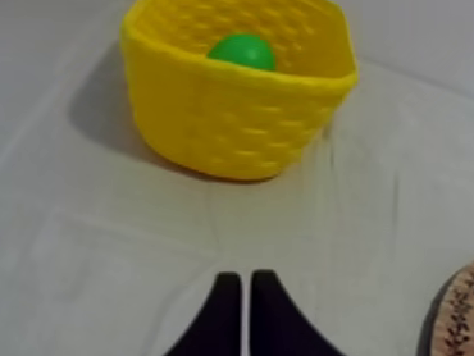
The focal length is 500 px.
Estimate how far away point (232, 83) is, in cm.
34.5
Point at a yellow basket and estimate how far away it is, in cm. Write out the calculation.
Location: (228, 117)
Endpoints: (122, 36), (335, 107)
Size in the image = √((335 − 122)² + (107 − 36)²) = 225 px
True size ≈ 17.3 cm
Depth = focal length × true size ÷ size in the image = 500 × 17.3 ÷ 225 = 38.4 cm
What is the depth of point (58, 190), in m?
0.39
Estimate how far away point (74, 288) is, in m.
0.33
